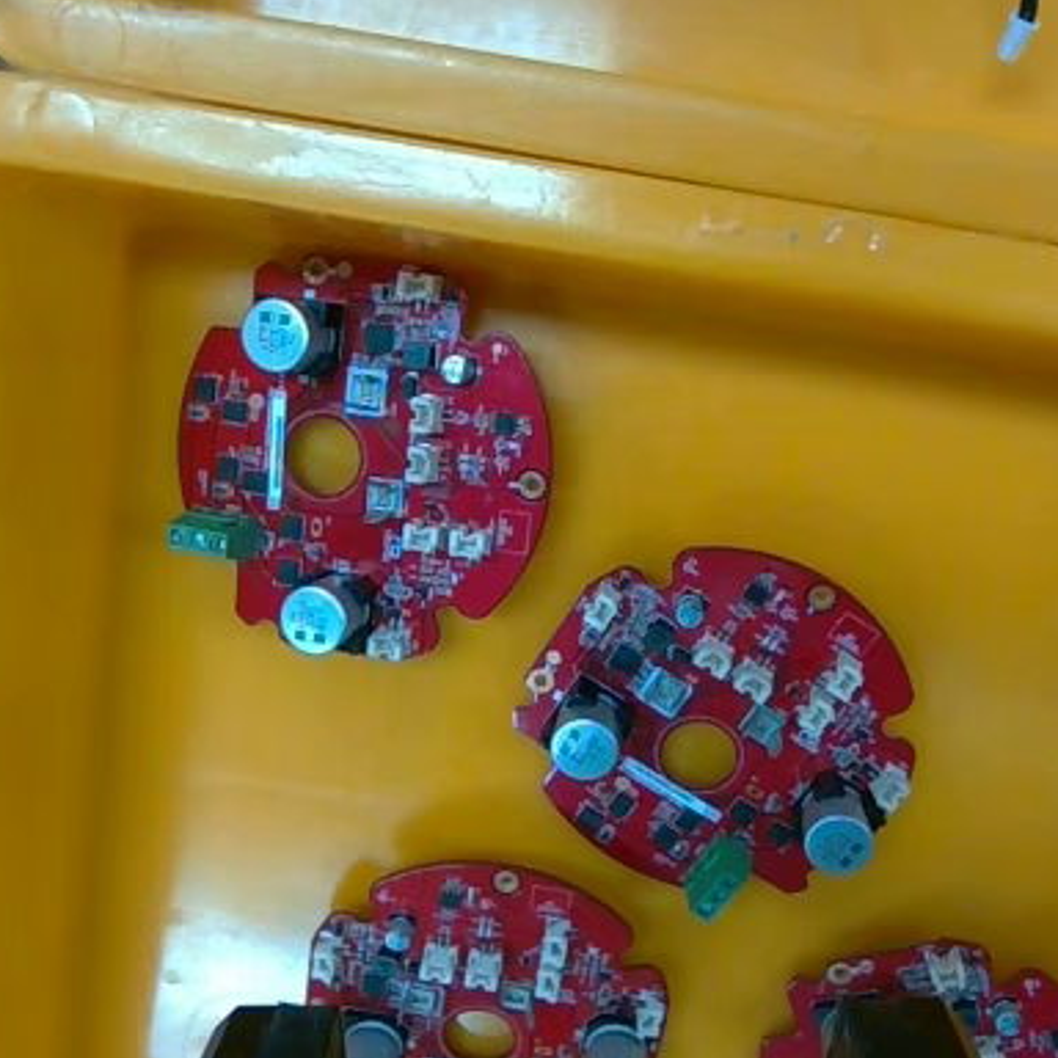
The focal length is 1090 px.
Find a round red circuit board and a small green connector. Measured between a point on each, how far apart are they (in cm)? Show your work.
Round red circuit board: at (794, 676), depth ≈ 25.5 cm
Small green connector: at (208, 535), depth ≈ 24.7 cm
Gap across the image ≈ 13.9 cm
Depth gap = 25.5 − 24.7 = 0.8 cm
Total distance = √(gap across the image² + depth gap²) = √(13.9² + 0.8²) = 13.9 cm
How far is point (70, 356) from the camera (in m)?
0.237
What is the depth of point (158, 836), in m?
0.281
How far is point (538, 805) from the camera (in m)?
0.275
